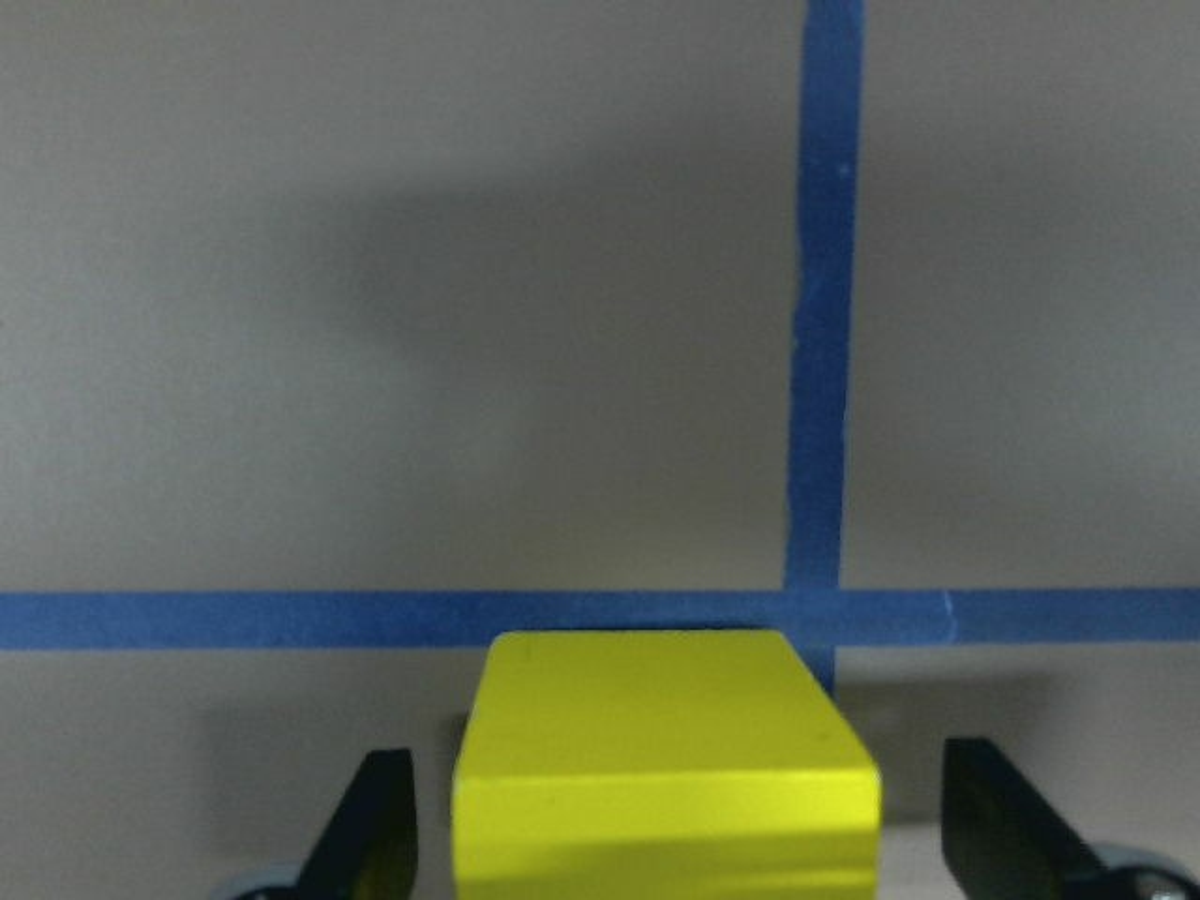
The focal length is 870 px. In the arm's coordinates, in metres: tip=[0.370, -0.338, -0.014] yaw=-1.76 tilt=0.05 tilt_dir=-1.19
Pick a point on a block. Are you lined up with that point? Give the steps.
Block: pixel (640, 764)
Going straight down, the gripper lands at: (672, 765)
Offset right in the picture ≈ -0.010 m
Offset up in the picture ≈ 0.026 m
Picture right, in the arm's axes = (cos(yaw), sin(yaw)) = (cos(-1.76), sin(-1.76)) = (-0.188, -0.982)
Picture up, in the arm's axes = (-sin(yaw), cos(yaw)) = (0.982, -0.188)
Move = offset right × picture right + offset up × picture up = -0.010 × (-0.188, -0.982) + 0.026 × (0.982, -0.188) = (0.027, 0.005) m
Goal = tip + move = (0.370, -0.338) + (0.027, 0.005) = (0.397, -0.333) m
Length of the move = √(0.027² + 0.005²) = 0.027 m
Lined up (within 0.02 m)? 0.027 ≥ 0.02, so no
